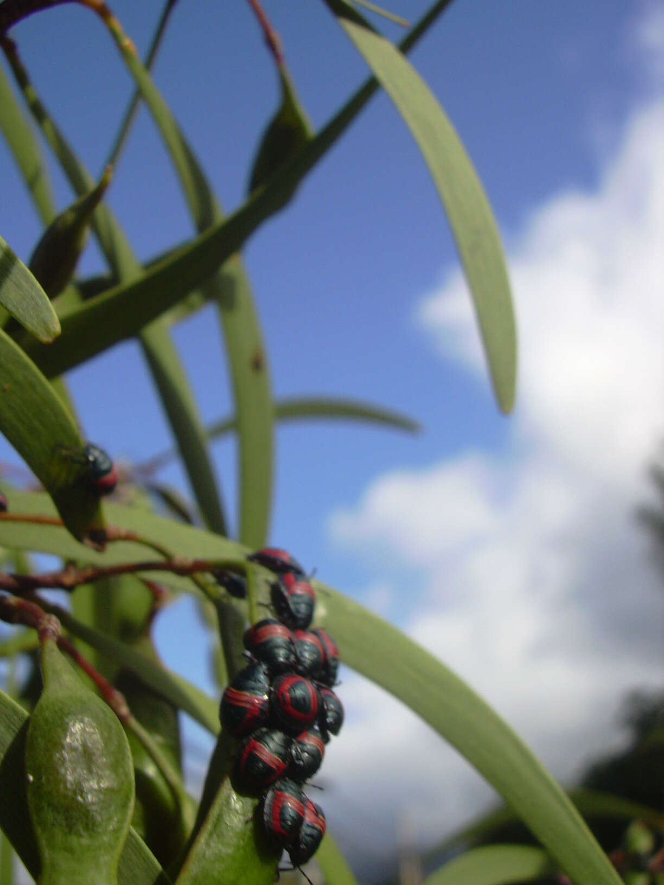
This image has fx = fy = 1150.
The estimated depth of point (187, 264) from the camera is 12 centimetres.
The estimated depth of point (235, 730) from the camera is 10 centimetres.
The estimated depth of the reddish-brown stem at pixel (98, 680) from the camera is 11 centimetres.
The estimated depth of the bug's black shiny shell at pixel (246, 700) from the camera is 10 centimetres.
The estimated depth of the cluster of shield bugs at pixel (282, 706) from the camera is 10 centimetres.
